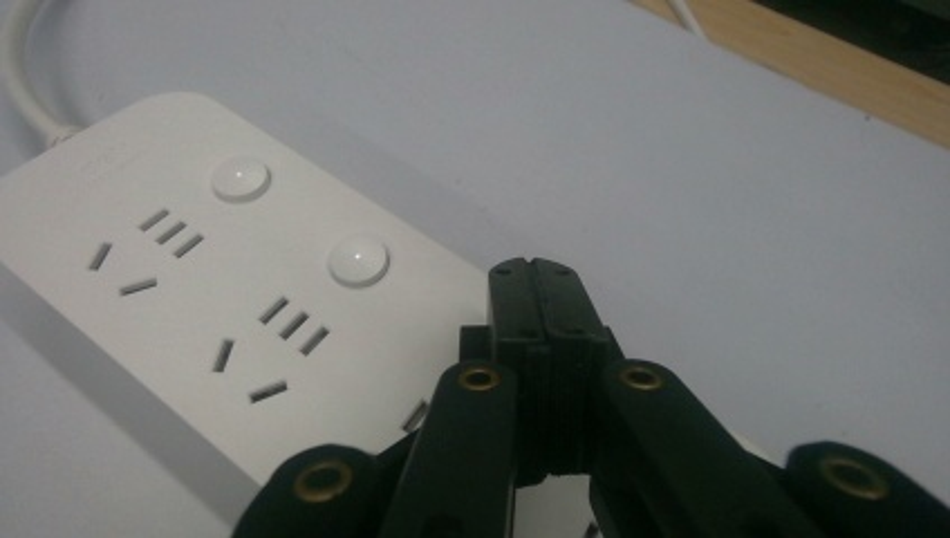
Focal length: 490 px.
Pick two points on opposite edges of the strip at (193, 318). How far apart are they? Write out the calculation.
Physical size ~ 8.5 cm
Opposite edges: (119, 425), (306, 159)
Size in the image = sqrt((306 - 119)**2 + (425 - 159)**2) = 325 px
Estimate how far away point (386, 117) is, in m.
0.19
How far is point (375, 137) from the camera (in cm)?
18.8
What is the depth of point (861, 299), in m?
0.17
